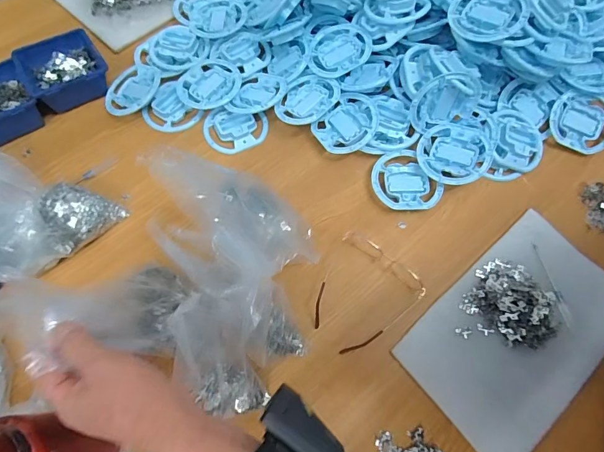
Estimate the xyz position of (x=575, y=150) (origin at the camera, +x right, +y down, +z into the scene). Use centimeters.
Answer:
(45.2, -12.6, 64.3)

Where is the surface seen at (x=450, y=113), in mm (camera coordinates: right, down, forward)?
(234, -177, 609)

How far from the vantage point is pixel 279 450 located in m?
0.289

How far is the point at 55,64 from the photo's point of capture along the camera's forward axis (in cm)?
66.5

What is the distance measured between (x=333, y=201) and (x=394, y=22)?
0.988 feet

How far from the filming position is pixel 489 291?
0.528m

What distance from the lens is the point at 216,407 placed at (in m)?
0.473

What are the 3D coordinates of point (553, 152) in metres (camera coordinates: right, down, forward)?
(0.423, -0.125, 0.652)

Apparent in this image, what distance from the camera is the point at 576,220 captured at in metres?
0.599

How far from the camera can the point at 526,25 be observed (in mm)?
555

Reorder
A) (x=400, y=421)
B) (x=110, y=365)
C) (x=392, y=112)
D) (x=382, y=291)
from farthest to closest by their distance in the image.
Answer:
1. (x=392, y=112)
2. (x=382, y=291)
3. (x=400, y=421)
4. (x=110, y=365)

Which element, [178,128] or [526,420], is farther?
[178,128]

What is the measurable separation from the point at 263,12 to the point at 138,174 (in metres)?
0.375

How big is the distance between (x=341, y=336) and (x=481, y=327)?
7.43 inches

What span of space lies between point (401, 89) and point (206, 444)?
1.864ft

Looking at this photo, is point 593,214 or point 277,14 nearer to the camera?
point 593,214

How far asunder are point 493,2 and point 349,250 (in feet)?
1.401

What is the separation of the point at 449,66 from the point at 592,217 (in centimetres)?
32.1

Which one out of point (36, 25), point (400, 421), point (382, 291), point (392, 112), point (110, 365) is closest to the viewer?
point (110, 365)

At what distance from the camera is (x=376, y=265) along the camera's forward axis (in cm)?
56.4

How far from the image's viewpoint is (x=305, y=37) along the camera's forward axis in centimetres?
67.6

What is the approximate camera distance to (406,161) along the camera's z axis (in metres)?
0.620

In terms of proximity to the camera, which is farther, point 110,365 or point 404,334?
point 404,334
